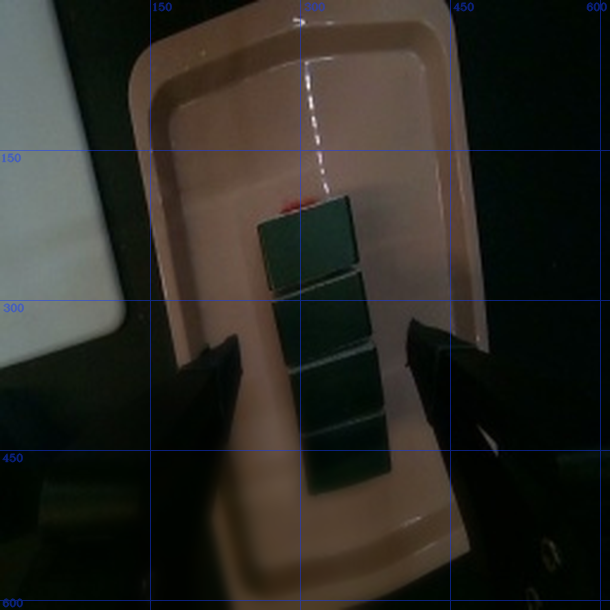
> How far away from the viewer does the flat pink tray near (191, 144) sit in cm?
17.4 cm
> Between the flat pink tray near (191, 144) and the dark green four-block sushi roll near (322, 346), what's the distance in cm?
9.5 cm
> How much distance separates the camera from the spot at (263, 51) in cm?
17.0 cm
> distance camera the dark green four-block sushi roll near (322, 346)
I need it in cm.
14.9 cm
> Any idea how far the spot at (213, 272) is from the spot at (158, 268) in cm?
2.6 cm
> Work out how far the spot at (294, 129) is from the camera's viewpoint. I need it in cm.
17.9 cm
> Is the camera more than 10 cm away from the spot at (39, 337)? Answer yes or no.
yes
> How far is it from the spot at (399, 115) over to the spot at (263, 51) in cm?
6.9 cm
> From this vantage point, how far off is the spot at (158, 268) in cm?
17.8 cm
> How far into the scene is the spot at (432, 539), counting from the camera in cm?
20.0 cm
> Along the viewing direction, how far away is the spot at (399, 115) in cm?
18.5 cm
